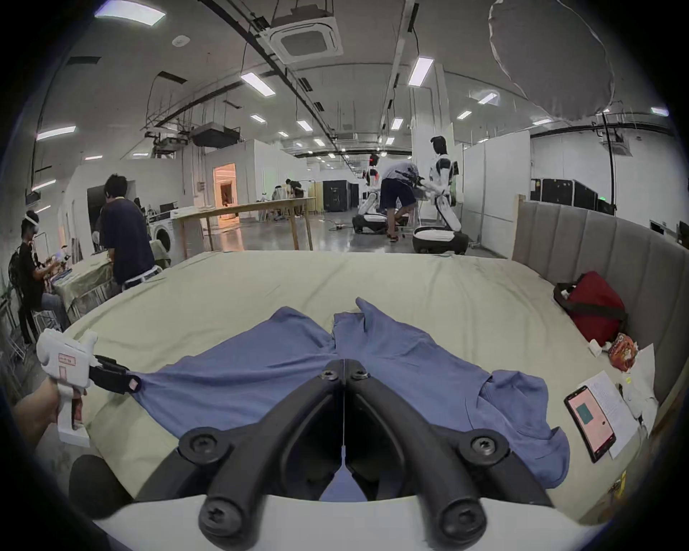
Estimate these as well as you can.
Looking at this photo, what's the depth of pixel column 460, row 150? 3.12 m
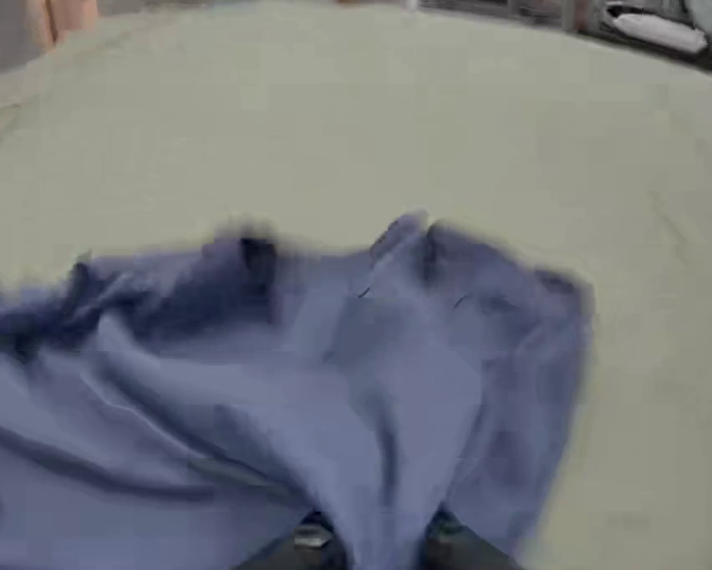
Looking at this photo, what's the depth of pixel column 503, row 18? 2.70 m
